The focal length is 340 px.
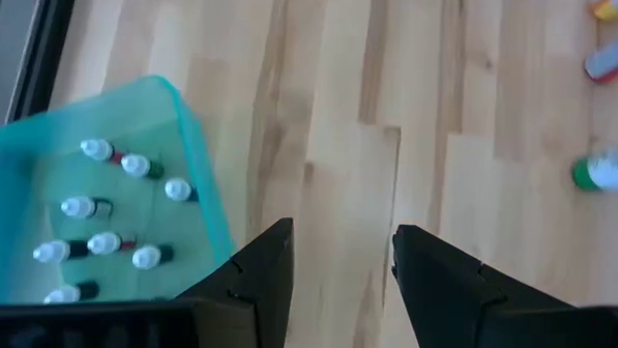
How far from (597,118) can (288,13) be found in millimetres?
320

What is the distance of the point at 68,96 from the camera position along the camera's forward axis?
1.155 ft

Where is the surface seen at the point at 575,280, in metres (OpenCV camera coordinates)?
(0.238, 0.095, 0.289)

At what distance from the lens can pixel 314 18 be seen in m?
0.345

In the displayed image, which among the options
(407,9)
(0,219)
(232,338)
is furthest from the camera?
(407,9)

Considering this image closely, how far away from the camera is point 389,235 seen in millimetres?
307

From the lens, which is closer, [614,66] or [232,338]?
[232,338]

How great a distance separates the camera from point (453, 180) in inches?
12.23

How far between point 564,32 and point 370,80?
0.199 m

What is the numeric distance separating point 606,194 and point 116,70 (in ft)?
1.620

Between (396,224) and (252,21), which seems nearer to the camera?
(396,224)

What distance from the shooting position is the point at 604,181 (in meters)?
0.272

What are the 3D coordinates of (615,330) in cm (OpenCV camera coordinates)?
(3.5, 1.8, 3.6)

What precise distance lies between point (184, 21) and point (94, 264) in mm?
261

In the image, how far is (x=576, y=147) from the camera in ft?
1.006

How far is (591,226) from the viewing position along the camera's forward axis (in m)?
0.295

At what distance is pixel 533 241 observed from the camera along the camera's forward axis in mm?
297

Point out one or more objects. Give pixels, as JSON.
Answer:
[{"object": "teal tray", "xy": [190, 164]}]
